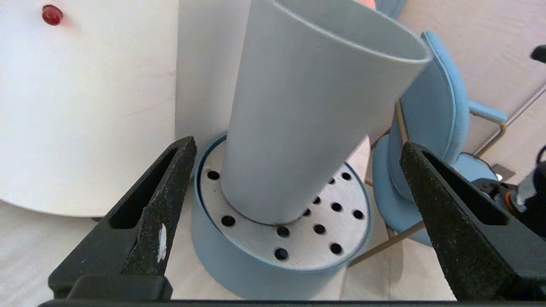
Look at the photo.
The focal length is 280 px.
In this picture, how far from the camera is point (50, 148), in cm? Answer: 14.6
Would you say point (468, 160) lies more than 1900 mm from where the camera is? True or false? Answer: false
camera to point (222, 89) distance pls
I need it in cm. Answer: 17.2
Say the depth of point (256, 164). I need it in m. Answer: 0.140
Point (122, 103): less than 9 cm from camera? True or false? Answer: false
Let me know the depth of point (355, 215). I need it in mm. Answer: 204
